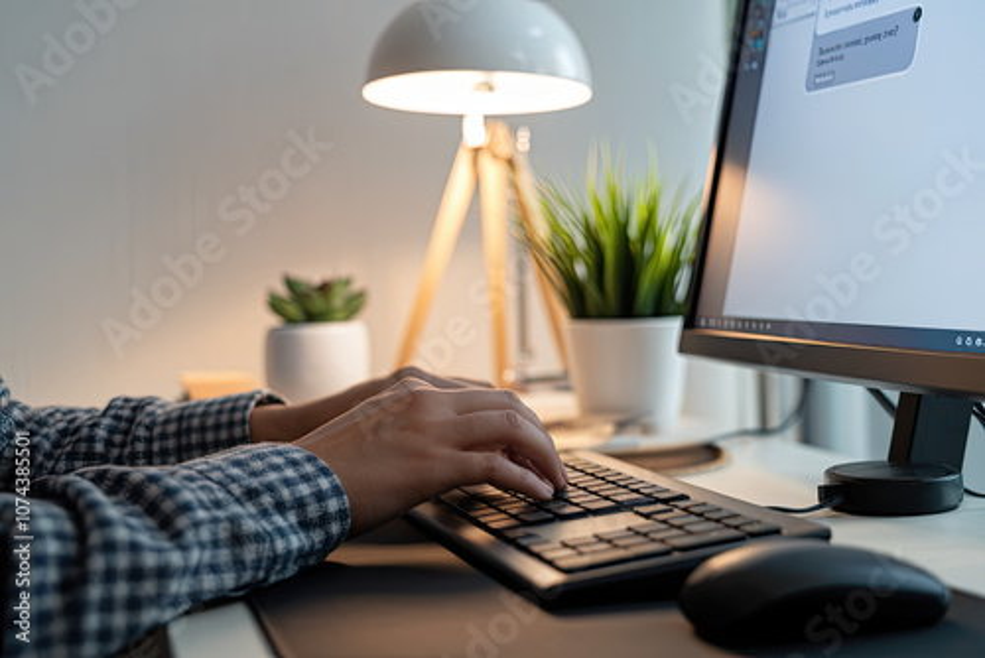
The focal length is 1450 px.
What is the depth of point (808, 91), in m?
1.09
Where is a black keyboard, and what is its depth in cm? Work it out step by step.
Pixel: (599, 530)
Edge pixels: (410, 519), (828, 530)
Span in the image = √((828 − 410)² + (530 − 519)²) = 418 px
Real span ≈ 23.7 cm
Depth = focal length × real span / span in the image = 1450 × 23.7 / 418 = 82.2 cm
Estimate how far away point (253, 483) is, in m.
0.83
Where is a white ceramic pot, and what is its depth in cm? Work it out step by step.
Pixel: (627, 369)
Edge pixels: (566, 335), (682, 396)
Span in the image = √((682 − 566)² + (396 − 335)²) = 131 px
Real span ≈ 12.7 cm
Depth = focal length × real span / span in the image = 1450 × 12.7 / 131 = 140.6 cm
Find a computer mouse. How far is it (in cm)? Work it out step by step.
Pixel: (806, 593)
Edge pixels: (680, 593), (948, 592)
Span in the image = √((948 − 680)² + (593 − 592)²) = 268 px
Real span ≈ 13.0 cm
Depth = focal length × real span / span in the image = 1450 × 13.0 / 268 = 70.3 cm
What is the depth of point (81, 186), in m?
1.83
